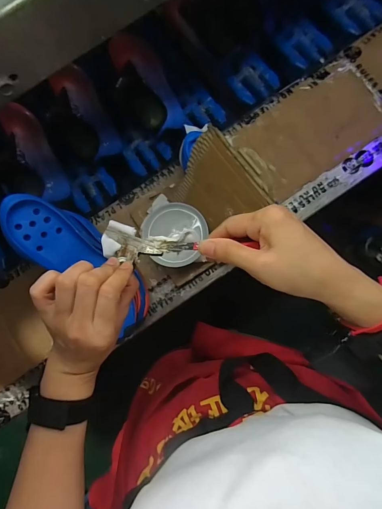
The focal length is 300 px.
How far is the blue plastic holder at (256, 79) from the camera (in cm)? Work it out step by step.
Edge pixels: (235, 58), (272, 95)
Actual size ~ 11.1 cm
Apparent size = sqrt((272 - 235)**2 + (95 - 58)**2) = 52 px
Depth = focal length * actual size / apparent size = 300 * 11.1 / 52 = 64.0 cm
